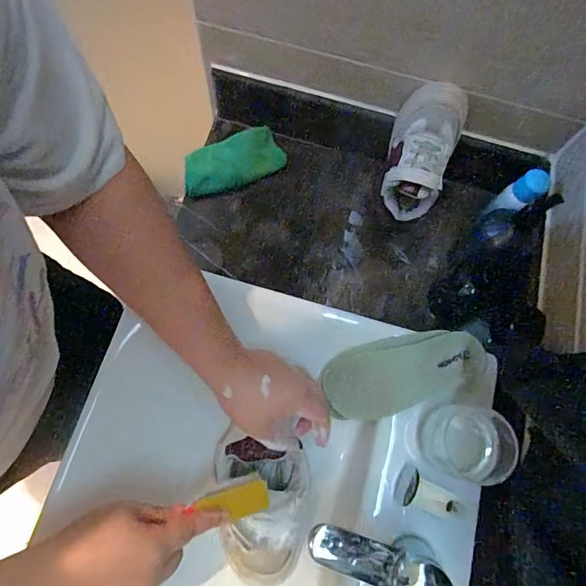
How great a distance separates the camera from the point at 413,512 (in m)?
0.456

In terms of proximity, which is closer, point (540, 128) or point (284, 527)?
point (284, 527)

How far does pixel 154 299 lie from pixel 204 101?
429mm

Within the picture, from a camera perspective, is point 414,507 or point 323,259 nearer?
point 414,507

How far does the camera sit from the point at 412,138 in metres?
0.596

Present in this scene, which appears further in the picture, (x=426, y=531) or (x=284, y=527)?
(x=284, y=527)

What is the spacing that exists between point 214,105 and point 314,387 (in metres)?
0.500

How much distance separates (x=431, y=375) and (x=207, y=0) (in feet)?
1.696

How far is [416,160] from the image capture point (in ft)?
1.961

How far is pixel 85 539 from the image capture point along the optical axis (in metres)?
0.358

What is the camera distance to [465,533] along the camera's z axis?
1.449ft

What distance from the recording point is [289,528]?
0.501 metres

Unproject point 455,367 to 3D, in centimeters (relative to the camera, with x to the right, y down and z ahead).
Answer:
(18.0, 8.2, 48.6)

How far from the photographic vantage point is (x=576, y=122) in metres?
0.570

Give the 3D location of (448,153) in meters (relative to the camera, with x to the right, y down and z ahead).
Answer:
(0.211, -0.189, 0.589)

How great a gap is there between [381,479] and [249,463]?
153 millimetres

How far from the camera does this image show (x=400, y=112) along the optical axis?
63.7cm

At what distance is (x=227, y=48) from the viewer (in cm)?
59.3

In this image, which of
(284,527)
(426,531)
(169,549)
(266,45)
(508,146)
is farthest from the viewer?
(508,146)

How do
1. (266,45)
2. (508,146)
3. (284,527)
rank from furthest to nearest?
(508,146) > (266,45) > (284,527)

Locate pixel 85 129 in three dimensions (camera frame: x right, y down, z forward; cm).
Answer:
(-13.9, -11.0, 28.6)

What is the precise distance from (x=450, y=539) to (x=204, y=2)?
2.170 feet

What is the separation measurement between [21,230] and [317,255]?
18.66 inches
